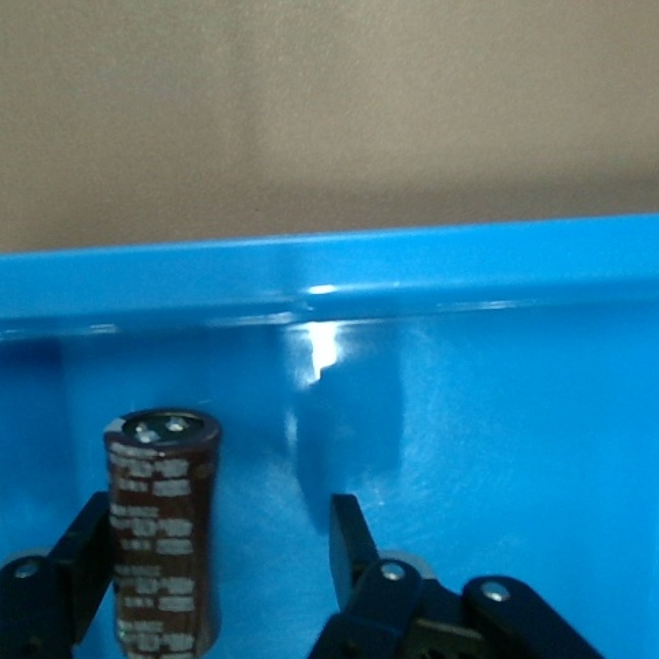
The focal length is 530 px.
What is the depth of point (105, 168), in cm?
13.9
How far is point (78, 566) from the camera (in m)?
0.123
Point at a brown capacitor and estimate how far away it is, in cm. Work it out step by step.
Location: (164, 537)
Endpoints: (111, 533), (210, 533)
Size in pixels = 210 - 111 = 99 px
Physical size ~ 2.4 cm
Distance from the camera = focal length * physical size / size in pixels = 530 * 2.4 / 99 = 12.8 cm
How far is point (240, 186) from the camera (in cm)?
14.1
